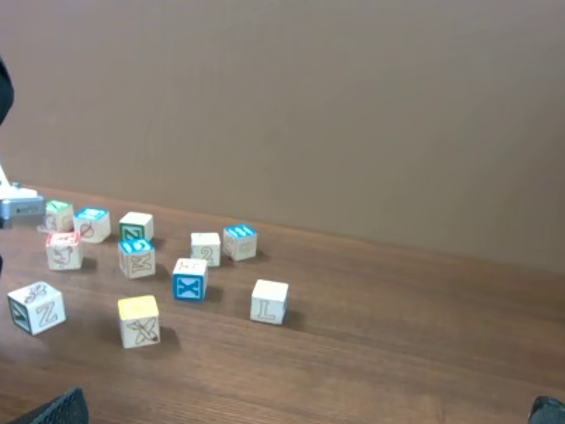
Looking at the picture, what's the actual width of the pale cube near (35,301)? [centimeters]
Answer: 4.3
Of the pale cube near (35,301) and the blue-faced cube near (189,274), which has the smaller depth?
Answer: pale cube
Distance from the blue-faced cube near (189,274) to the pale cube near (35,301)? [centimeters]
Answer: 13.0
